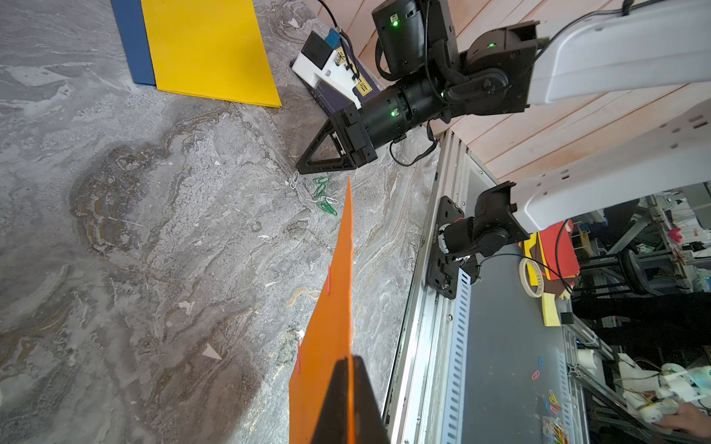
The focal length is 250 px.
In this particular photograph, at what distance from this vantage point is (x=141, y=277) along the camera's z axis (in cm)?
22.9

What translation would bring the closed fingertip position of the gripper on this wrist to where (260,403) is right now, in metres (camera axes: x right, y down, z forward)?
(-0.089, 0.115, 0.154)

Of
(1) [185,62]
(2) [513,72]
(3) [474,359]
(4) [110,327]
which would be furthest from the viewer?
(3) [474,359]

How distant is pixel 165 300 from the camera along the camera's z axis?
0.767 ft

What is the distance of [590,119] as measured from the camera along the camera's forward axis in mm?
518

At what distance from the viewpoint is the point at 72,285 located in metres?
0.20

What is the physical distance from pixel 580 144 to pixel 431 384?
587 mm

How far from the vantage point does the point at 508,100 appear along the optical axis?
25.4 cm

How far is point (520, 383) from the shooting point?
0.48 metres

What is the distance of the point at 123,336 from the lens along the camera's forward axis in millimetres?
212

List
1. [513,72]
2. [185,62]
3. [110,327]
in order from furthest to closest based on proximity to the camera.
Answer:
[185,62]
[513,72]
[110,327]

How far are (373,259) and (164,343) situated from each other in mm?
262

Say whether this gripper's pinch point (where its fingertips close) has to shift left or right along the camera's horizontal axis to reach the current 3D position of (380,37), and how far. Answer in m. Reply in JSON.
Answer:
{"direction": "right", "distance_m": 0.032}

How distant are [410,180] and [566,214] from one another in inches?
9.48

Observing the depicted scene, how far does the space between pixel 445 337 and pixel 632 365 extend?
718 millimetres

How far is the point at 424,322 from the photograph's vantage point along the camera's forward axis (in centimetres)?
39.6

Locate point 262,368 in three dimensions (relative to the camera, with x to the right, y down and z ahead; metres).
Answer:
(-0.090, 0.138, 0.260)

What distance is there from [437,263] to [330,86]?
1.121 ft

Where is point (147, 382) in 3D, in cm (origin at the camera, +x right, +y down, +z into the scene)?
(-17.1, 12.4, 21.1)

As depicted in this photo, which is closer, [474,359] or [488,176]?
[474,359]

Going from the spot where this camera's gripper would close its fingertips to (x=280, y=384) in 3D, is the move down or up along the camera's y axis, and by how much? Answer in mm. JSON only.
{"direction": "down", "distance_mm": 106}

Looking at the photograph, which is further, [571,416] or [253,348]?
[571,416]

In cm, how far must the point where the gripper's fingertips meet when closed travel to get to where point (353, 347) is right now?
24.6

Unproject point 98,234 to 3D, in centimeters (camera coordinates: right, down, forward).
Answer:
(-22.4, 0.6, 22.2)

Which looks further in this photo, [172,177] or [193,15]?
[193,15]

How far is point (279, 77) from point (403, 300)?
376mm

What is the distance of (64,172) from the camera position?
8.74 inches
